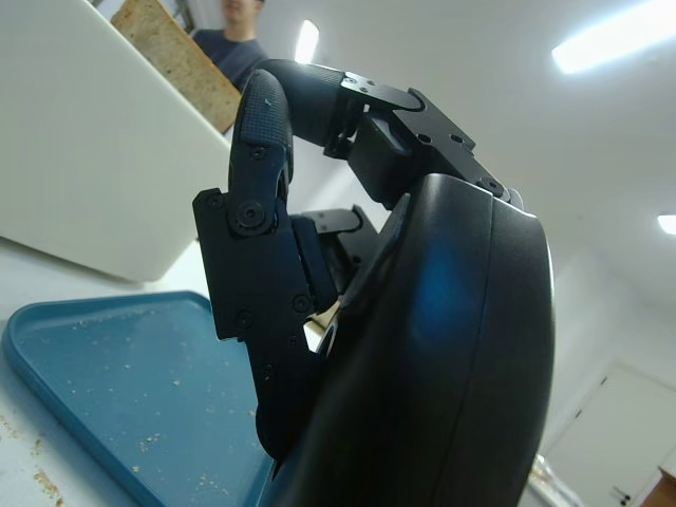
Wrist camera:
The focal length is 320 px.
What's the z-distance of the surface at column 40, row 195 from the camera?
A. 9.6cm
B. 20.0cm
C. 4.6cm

B

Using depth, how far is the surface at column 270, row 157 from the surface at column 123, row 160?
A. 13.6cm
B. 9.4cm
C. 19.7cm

C

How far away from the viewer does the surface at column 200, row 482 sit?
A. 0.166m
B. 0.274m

A

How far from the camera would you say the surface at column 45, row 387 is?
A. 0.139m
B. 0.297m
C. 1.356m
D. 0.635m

A

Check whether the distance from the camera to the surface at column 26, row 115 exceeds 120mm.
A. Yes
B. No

A

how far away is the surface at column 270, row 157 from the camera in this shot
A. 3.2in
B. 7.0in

A

